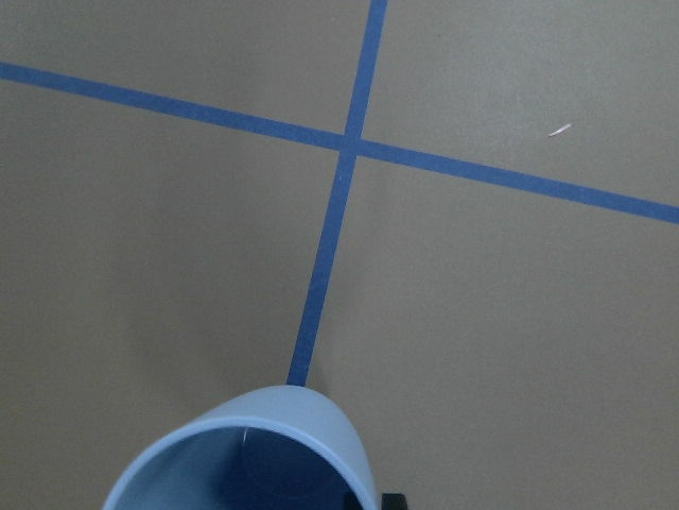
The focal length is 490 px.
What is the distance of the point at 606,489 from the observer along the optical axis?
26.3cm

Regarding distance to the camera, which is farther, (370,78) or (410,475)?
(370,78)

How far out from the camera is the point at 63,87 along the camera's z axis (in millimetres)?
284

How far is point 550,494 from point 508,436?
0.04 metres

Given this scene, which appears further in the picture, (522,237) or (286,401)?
(522,237)

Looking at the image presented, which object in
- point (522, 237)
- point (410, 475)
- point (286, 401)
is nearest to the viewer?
point (286, 401)

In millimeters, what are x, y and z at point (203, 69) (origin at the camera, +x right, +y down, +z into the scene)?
(-80, -110, 288)

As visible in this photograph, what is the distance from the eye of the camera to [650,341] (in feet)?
0.91

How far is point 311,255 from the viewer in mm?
275

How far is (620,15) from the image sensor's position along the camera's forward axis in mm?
304

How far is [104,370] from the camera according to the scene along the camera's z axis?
0.860ft

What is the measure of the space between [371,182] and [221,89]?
10.3 cm

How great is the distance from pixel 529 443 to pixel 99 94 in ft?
1.02

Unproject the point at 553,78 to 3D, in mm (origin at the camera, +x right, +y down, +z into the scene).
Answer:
(128, -108, 297)

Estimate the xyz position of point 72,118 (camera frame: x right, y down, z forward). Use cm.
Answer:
(-15.3, -8.0, 28.1)

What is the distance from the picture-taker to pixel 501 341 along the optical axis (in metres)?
0.27

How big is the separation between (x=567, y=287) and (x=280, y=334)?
0.16 meters

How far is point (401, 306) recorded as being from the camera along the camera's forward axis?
0.27 metres

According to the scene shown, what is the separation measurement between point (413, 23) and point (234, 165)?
0.452ft

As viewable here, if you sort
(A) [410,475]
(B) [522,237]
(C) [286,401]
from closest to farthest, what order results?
(C) [286,401]
(A) [410,475]
(B) [522,237]

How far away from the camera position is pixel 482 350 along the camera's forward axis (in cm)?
27.2

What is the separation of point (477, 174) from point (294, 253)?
4.54 inches

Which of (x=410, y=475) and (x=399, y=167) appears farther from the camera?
(x=399, y=167)
